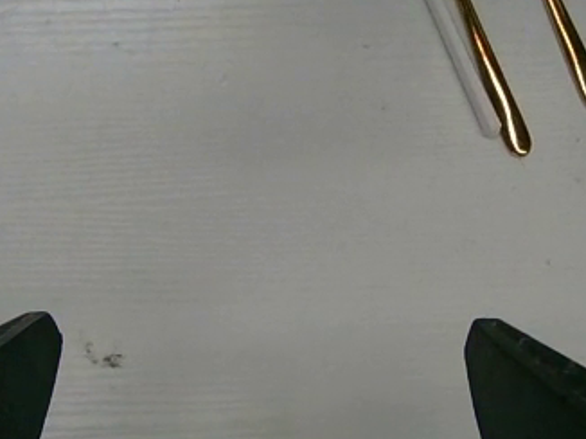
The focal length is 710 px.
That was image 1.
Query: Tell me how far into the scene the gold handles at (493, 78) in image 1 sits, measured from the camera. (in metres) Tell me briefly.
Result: Approximately 0.302 meters.
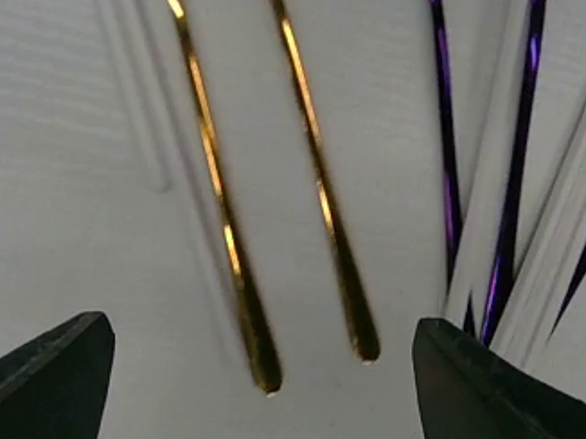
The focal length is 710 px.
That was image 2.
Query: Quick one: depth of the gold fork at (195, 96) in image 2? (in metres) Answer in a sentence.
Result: I'd say 0.235 meters.
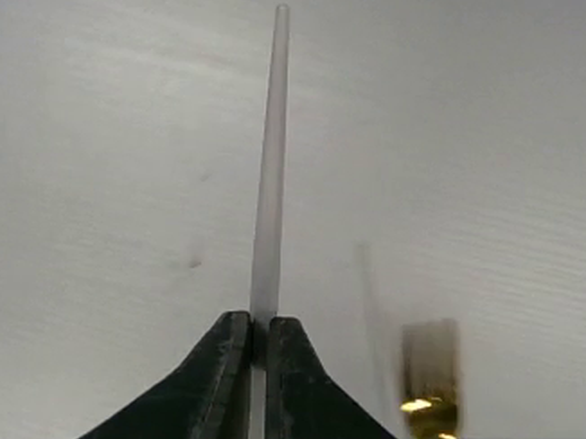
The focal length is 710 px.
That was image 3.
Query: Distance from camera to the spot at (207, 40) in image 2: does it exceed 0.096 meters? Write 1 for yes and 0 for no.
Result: 1
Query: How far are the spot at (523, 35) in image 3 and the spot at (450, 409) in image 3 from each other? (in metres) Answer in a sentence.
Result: The distance is about 0.155 meters.
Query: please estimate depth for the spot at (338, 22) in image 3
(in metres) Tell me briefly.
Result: About 0.281 meters.
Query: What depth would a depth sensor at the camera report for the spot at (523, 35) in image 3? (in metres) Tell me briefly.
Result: About 0.285 meters.
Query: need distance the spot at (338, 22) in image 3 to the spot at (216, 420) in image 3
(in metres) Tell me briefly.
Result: Close to 0.213 meters.
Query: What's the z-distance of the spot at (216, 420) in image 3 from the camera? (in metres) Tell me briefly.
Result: Around 0.098 meters.
